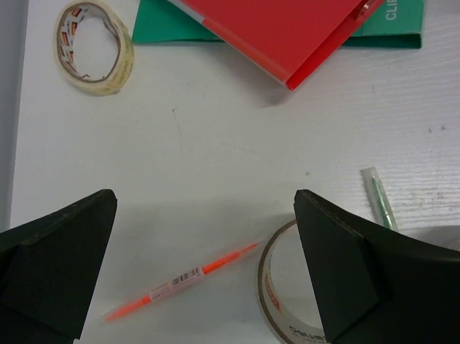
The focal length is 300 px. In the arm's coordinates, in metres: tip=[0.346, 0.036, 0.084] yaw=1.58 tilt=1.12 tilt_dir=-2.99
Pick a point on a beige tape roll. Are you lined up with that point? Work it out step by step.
Beige tape roll: at (77, 11)
Where the gripper would land if lowered straight down: (241, 207)
Gap right in the picture: about -0.157 m
Gap up in the picture: about 0.196 m
Picture right, in the arm's axes = (cos(yaw), sin(yaw)) = (cos(1.58), sin(1.58)) = (-0.009, 1.000)
Picture up, in the arm's axes = (-sin(yaw), cos(yaw)) = (-1.000, -0.009)
Move = gap right * picture right + gap up * picture up = -0.157 * (-0.009, 1.000) + 0.196 * (-1.000, -0.009) = (-0.195, -0.159) m
Goal = tip + move = (0.346, 0.036) + (-0.195, -0.159) = (0.151, -0.123) m
Length of the move = sqrt((-0.195)^2 + (-0.159)^2) = 0.252 m
Lined up (within 0.02 m)? 0.252 >= 0.02, so no
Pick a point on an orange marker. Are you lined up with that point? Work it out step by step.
Orange marker: at (192, 278)
Where the gripper would land if lowered straight down: (241, 207)
Gap right in the picture: about -0.038 m
Gap up in the picture: about -0.053 m
Picture right, in the arm's axes = (cos(yaw), sin(yaw)) = (cos(1.58), sin(1.58)) = (-0.009, 1.000)
Picture up, in the arm's axes = (-sin(yaw), cos(yaw)) = (-1.000, -0.009)
Move = gap right * picture right + gap up * picture up = -0.038 * (-0.009, 1.000) + (-0.053) * (-1.000, -0.009) = (0.053, -0.038) m
Goal = tip + move = (0.346, 0.036) + (0.053, -0.038) = (0.399, -0.002) m
Length of the move = sqrt(0.053^2 + (-0.038)^2) = 0.065 m
Lined up (within 0.02 m)? 0.065 >= 0.02, so no
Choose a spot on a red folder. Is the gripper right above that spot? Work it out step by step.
Red folder: at (287, 21)
Where the gripper would land if lowered straight down: (241, 207)
Gap right in the picture: about 0.044 m
Gap up in the picture: about 0.122 m
Picture right, in the arm's axes = (cos(yaw), sin(yaw)) = (cos(1.58), sin(1.58)) = (-0.009, 1.000)
Picture up, in the arm's axes = (-sin(yaw), cos(yaw)) = (-1.000, -0.009)
Move = gap right * picture right + gap up * picture up = 0.044 * (-0.009, 1.000) + 0.122 * (-1.000, -0.009) = (-0.122, 0.043) m
Goal = tip + move = (0.346, 0.036) + (-0.122, 0.043) = (0.224, 0.079) m
Length of the move = sqrt((-0.122)^2 + 0.043^2) = 0.129 m
Lined up (within 0.02 m)? 0.129 >= 0.02, so no
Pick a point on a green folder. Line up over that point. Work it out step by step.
Green folder: at (395, 25)
Where the gripper would land if lowered straight down: (241, 207)
Gap right in the picture: about 0.115 m
Gap up in the picture: about 0.119 m
Picture right, in the arm's axes = (cos(yaw), sin(yaw)) = (cos(1.58), sin(1.58)) = (-0.009, 1.000)
Picture up, in the arm's axes = (-sin(yaw), cos(yaw)) = (-1.000, -0.009)
Move = gap right * picture right + gap up * picture up = 0.115 * (-0.009, 1.000) + 0.119 * (-1.000, -0.009) = (-0.120, 0.114) m
Goal = tip + move = (0.346, 0.036) + (-0.120, 0.114) = (0.226, 0.150) m
Length of the move = sqrt((-0.120)^2 + 0.114^2) = 0.166 m
Lined up before moving (within 0.02 m)? 0.166 >= 0.02, so no
